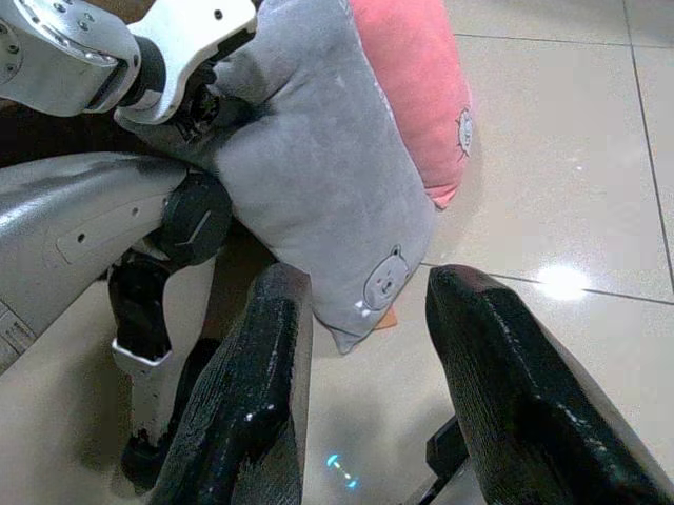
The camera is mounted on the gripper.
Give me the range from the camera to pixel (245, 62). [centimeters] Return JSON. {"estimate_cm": 35.3}
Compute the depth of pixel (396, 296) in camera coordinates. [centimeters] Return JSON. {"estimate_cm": 61.0}
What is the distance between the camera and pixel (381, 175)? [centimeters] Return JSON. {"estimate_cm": 46.2}
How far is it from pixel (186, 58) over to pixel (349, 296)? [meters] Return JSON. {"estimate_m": 0.328}
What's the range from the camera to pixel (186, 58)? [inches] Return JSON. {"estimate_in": 10.7}
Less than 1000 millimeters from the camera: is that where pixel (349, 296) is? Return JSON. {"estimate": true}
